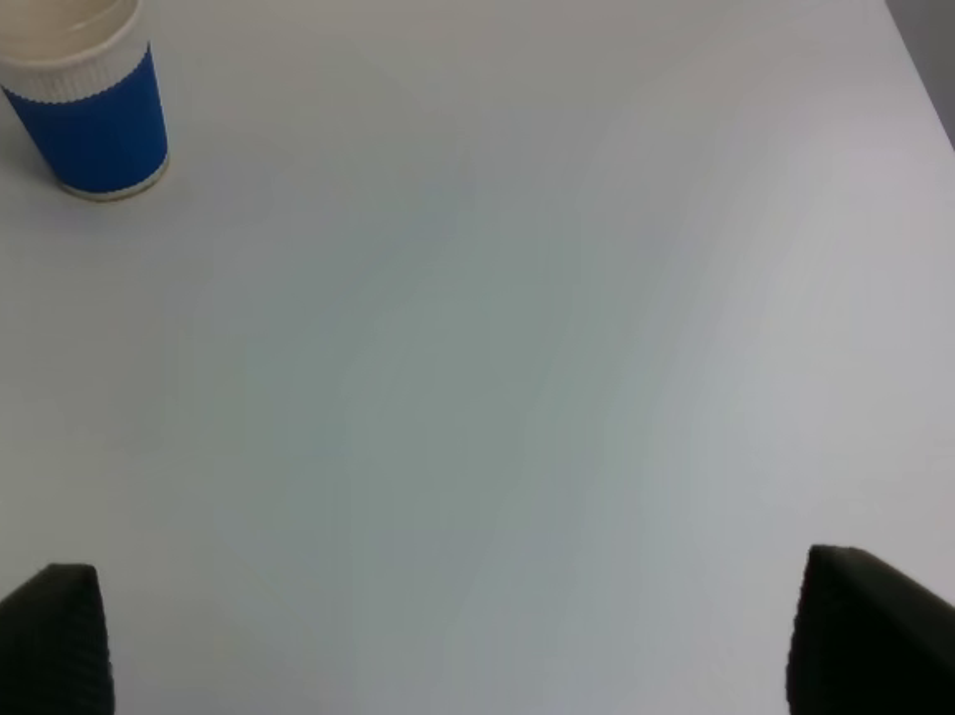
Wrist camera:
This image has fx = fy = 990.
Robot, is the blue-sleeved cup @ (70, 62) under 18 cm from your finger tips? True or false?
false
